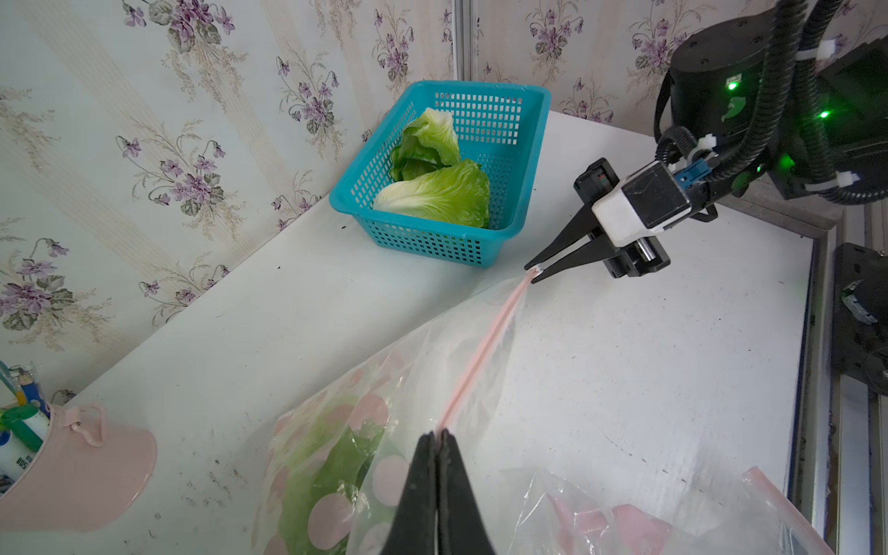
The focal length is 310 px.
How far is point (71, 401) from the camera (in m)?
0.41
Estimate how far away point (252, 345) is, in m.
0.43
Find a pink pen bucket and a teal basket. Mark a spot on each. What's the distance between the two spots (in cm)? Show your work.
Pink pen bucket: at (88, 475), depth ≈ 28.7 cm
Teal basket: at (501, 114), depth ≈ 58.5 cm
Offset across the image ≈ 63.4 cm
Depth offset = 58.5 - 28.7 = 29.8 cm
Distance = √(offset across the image² + depth offset²) = √(63.4² + 29.8²) = 70.1 cm
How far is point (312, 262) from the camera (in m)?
0.50
